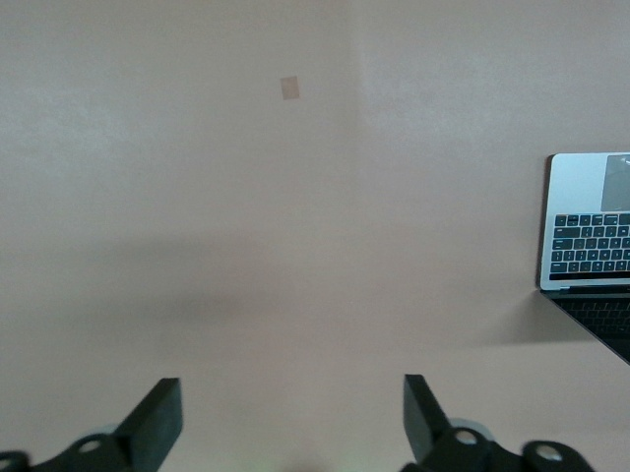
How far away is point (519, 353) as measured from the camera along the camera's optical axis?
2.042 feet

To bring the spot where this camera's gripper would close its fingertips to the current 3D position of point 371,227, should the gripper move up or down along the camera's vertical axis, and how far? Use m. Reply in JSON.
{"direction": "up", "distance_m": 0.081}

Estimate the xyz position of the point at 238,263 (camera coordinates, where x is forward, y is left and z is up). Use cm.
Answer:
(58.6, 12.2, -3.5)

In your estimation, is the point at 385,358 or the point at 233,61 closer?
the point at 233,61

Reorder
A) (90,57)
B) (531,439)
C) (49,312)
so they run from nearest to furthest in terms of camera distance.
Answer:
(90,57) < (49,312) < (531,439)

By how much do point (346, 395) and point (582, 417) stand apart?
40.9cm

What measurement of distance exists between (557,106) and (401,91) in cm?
23.0

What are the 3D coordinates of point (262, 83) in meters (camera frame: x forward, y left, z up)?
(0.537, 0.079, 0.222)

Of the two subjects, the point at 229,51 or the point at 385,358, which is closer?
the point at 229,51

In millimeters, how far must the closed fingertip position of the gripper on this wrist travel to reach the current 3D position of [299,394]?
506

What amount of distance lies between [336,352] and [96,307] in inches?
15.19

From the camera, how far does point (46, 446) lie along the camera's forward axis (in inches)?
25.28

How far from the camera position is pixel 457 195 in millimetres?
571

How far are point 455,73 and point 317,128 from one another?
8.27 inches

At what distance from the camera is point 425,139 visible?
555mm

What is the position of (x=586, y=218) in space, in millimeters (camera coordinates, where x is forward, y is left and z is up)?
(575, -408, 33)

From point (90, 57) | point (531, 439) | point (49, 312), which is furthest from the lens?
point (531, 439)

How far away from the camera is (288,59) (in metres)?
0.53

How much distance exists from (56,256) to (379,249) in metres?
0.49

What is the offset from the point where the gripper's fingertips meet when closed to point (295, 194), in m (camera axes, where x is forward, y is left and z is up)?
(0.403, 0.023, 0.131)

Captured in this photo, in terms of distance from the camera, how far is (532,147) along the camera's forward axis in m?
0.56

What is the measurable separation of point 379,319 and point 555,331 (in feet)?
0.95

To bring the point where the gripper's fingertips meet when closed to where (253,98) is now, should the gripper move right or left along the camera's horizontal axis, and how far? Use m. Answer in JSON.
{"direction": "left", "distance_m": 0.081}

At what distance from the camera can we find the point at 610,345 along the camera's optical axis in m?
0.46

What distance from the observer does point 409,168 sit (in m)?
0.56

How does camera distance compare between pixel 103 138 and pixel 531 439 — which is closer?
pixel 103 138

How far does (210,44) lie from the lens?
52.6 centimetres
